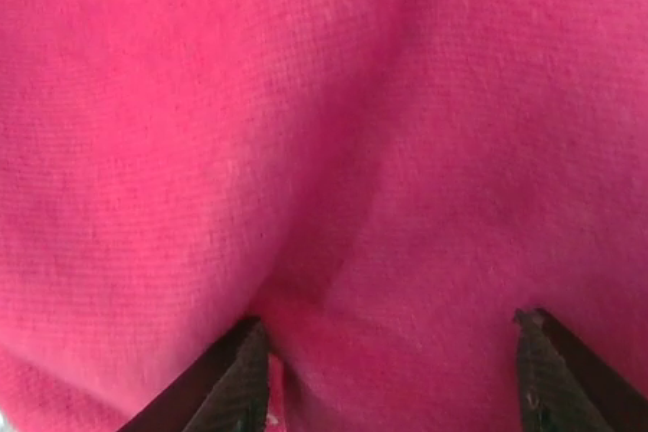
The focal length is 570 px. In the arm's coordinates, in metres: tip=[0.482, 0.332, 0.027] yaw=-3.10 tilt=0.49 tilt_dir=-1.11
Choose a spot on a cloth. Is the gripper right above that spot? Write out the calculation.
Cloth: at (370, 71)
Spot straight below the gripper: (393, 343)
Offset right in the image ≈ -0.001 m
Offset up in the image ≈ 0.045 m
Image right, in the arm's axes = (cos(yaw), sin(yaw)) = (cos(-3.10), sin(-3.10)) = (-0.999, -0.042)
Image up, in the arm's axes = (-sin(yaw), cos(yaw)) = (0.042, -0.999)
Move = offset right × image right + offset up × image up = -0.001 × (-0.999, -0.042) + 0.045 × (0.042, -0.999) = (0.003, -0.045) m
Target = tip + move = (0.482, 0.332) + (0.003, -0.045) = (0.485, 0.287) m
Distance to move = √(0.003² + (-0.045)²) = 0.045 m
Lined up (within 0.02 m)? 0.045 ≥ 0.02, so no
